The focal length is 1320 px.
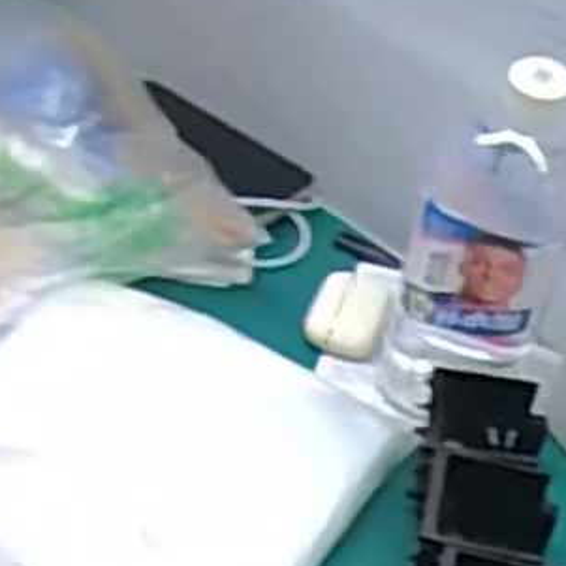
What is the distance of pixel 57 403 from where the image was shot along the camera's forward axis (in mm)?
692

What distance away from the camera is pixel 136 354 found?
2.423ft

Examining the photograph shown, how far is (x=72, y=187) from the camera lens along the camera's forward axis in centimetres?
79.7

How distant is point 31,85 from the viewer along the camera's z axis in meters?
0.816

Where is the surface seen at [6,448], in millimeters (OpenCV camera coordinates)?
(-134, 80, 632)

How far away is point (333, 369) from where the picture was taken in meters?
0.789

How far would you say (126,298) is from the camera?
2.567ft

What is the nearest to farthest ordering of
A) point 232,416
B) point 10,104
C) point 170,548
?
point 170,548
point 232,416
point 10,104

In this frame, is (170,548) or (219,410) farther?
(219,410)

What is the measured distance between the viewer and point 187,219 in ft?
2.539

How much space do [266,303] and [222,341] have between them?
0.244ft

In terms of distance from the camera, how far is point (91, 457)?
0.644 metres

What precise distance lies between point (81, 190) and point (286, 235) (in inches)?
5.71

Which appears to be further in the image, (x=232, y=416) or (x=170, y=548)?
(x=232, y=416)

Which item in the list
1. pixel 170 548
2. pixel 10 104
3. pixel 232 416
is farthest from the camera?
pixel 10 104

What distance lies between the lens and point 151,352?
738 mm

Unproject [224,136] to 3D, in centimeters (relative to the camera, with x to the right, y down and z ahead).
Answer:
(-4.1, -10.3, 93.8)

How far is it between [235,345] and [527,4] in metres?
0.244

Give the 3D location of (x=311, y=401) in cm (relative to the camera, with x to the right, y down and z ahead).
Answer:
(1.6, 6.7, 74.1)

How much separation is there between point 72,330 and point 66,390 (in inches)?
2.30

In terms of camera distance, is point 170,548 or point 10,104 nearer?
point 170,548

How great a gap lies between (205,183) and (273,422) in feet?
0.557

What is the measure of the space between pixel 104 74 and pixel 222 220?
0.141m
